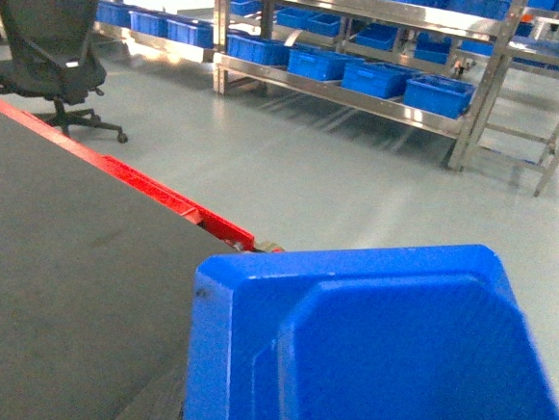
Quick one: depth of the black conveyor belt at (x=60, y=274)? Reply in plain English.

The depth is 44 centimeters.

How much distance lies between the black conveyor belt at (x=60, y=274) and the surface at (x=113, y=261), point to point? Reply in plain English.

I get 6 centimeters.

From where this photo was taken, how far away is the surface at (x=302, y=302)? Reply in plain English.

Looks like 6 centimeters.

Say which is nearer to the lens: the surface at (x=224, y=280) or the surface at (x=113, y=261). Reply in plain English.

Going with the surface at (x=224, y=280).

What's the distance between the surface at (x=192, y=264) and the surface at (x=224, y=280)? Reply in plain English.

That's roughly 42 centimeters.

What's the camera depth reading for the surface at (x=102, y=301)? Reply in plain English.

Roughly 41 centimeters.

Give me the depth of the surface at (x=192, y=264). Reply in plain English.

I'd say 47 centimeters.

The surface at (x=302, y=302) and the surface at (x=59, y=249): distance? Reply in plain English.

roughly 49 centimeters

